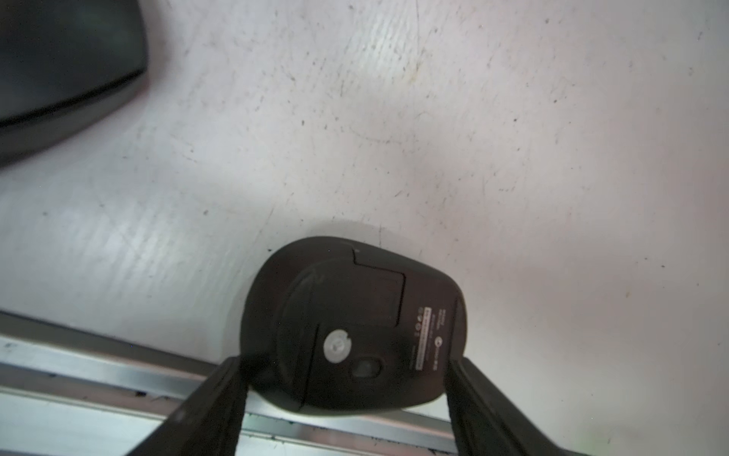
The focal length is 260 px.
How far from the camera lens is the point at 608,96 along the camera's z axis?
0.158 meters

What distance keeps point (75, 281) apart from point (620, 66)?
0.972 feet

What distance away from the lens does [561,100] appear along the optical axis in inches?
5.82

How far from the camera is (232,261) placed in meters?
0.107

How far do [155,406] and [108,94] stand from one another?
11.0 cm

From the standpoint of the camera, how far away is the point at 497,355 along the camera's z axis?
0.157 metres

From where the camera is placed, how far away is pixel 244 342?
3.70 inches

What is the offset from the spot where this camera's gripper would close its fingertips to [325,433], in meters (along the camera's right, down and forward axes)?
(-0.014, 0.046, 0.033)

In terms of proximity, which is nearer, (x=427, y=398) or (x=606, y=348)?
(x=427, y=398)

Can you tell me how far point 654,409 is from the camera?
0.216m

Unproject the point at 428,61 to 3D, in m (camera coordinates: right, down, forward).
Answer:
(0.036, -0.074, 0.122)

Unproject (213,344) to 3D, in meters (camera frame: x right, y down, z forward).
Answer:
(-0.060, 0.047, 0.109)

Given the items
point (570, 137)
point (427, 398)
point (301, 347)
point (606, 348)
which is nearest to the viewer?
point (301, 347)

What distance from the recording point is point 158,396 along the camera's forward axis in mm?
106

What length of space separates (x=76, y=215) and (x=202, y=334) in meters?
0.060

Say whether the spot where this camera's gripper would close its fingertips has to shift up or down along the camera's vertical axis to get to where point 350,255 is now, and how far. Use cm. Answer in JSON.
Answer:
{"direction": "up", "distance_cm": 4.1}

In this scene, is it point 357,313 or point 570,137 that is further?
point 570,137

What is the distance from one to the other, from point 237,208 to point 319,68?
6.4 centimetres

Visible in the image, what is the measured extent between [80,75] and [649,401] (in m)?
0.395

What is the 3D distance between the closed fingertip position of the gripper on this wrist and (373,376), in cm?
0.9

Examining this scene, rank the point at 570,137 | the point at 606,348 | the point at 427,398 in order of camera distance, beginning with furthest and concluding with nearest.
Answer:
the point at 606,348, the point at 570,137, the point at 427,398

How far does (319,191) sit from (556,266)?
0.158m

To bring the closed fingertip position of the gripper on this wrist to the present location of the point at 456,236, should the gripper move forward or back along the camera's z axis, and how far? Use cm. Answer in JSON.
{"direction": "forward", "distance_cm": 4.3}

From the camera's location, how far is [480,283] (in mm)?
146

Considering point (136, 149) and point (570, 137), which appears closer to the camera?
point (136, 149)

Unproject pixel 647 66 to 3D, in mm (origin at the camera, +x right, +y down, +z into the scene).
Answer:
(190, -97, 164)

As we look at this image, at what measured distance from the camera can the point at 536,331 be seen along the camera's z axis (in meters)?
0.164
